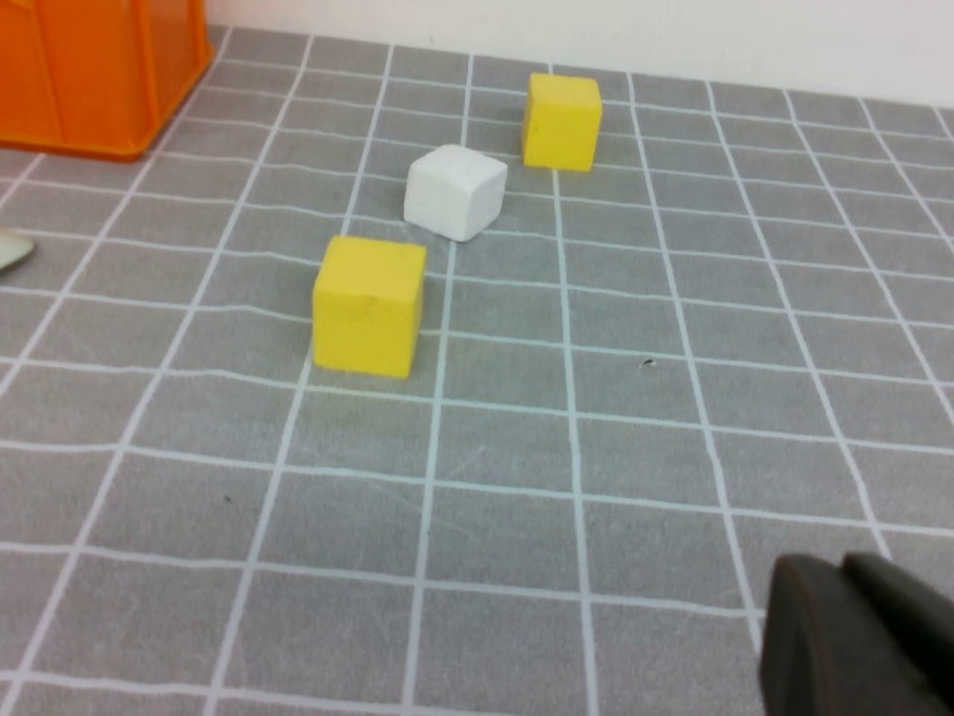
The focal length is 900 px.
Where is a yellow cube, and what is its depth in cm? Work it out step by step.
Position in the image: (368, 287)
Opposite edges: (358, 372), (375, 240)
Size in the image = √((375 - 358)² + (372 - 240)²) = 133 px
Physical size ≈ 4.9 cm
Distance from the camera = focal length · physical size / size in the image = 900 · 4.9 / 133 = 33.2 cm
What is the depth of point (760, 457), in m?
0.324
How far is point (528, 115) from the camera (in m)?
0.467
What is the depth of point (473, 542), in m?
0.280
